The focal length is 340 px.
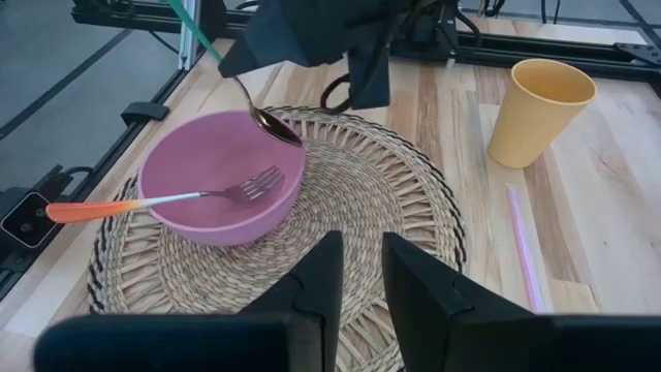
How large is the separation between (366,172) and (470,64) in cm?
30.7

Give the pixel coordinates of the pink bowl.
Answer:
(229, 225)

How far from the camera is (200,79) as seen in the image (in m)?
0.520

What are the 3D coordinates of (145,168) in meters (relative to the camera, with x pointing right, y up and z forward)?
(-0.162, 0.017, 0.292)

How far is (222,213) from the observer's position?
0.343m

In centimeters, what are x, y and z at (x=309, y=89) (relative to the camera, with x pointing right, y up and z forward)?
(-3.1, 14.8, 50.3)

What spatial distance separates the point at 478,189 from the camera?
38.4cm

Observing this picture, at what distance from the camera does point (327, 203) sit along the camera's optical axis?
36.6 centimetres

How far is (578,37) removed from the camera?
0.584 m

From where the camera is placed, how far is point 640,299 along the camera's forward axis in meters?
0.304

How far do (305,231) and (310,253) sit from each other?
258 mm

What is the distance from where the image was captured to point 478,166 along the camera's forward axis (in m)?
0.406

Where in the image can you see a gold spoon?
(271, 123)

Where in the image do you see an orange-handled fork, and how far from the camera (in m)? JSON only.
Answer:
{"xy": [165, 202], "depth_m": 0.284}

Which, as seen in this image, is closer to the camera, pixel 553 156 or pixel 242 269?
pixel 242 269

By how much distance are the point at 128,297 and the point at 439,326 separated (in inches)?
12.32

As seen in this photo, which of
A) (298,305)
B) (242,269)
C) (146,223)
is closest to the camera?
(298,305)

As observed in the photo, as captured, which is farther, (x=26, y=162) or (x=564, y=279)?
(x=26, y=162)

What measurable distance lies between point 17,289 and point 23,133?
1.911 meters

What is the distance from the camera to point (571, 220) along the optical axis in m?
0.358
